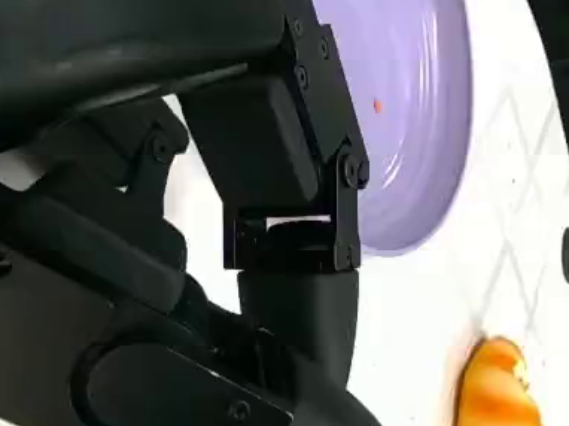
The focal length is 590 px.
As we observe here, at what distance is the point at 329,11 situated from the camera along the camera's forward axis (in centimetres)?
26.2

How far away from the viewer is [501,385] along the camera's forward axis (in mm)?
377

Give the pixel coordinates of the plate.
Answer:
[404, 39]

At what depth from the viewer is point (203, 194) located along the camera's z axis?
0.210m

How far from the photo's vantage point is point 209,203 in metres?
0.212

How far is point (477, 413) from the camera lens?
368 mm

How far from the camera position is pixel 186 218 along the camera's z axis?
8.03 inches

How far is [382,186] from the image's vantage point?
11.08 inches

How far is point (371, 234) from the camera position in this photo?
0.257 m
